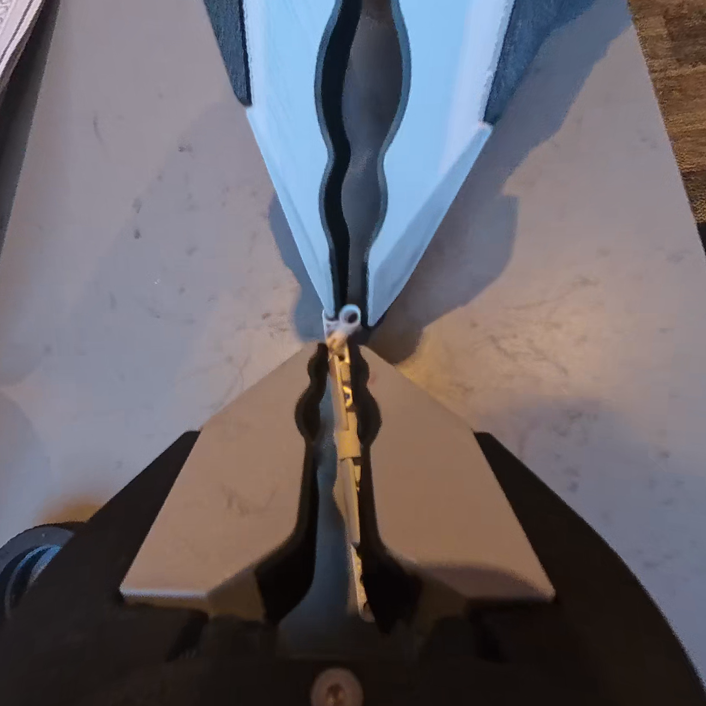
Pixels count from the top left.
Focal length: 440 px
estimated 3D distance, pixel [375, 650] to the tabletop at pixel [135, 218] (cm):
18.4
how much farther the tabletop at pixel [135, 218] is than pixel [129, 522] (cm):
11.2
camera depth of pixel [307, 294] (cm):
16.9
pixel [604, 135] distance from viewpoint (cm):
18.3
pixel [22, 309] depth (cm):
17.3
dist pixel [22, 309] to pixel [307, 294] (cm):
11.4
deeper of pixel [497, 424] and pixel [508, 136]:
pixel [508, 136]
